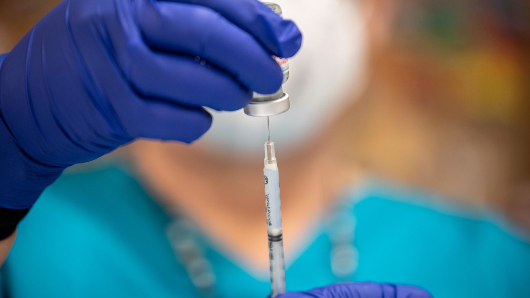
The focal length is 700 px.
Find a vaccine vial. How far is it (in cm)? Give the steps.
Position in the image: (273, 98)
Edge pixels: (266, 115), (280, 7)
Size in pixels = √((280 - 266)² + (115 - 7)²) = 109 px
Actual size ≈ 4.6 cm
Depth = focal length × actual size / size in pixels = 700 × 4.6 / 109 = 29.5 cm
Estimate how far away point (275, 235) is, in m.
0.327
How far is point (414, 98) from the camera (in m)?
0.412
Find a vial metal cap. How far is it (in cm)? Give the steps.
Position in the image: (268, 106)
Edge pixels: (243, 110), (289, 102)
Size in pixels = √((289 - 243)² + (110 - 102)²) = 47 px
Actual size ≈ 1.9 cm
Depth = focal length × actual size / size in pixels = 700 × 1.9 / 47 = 28.3 cm
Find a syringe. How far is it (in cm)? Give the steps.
Position in the image: (274, 217)
Edge pixels: (268, 117), (279, 294)
Size in pixels = √((279 - 268)² + (294 - 117)²) = 177 px
Actual size ≈ 8.2 cm
Depth = focal length × actual size / size in pixels = 700 × 8.2 / 177 = 32.4 cm
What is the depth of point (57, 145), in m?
0.292
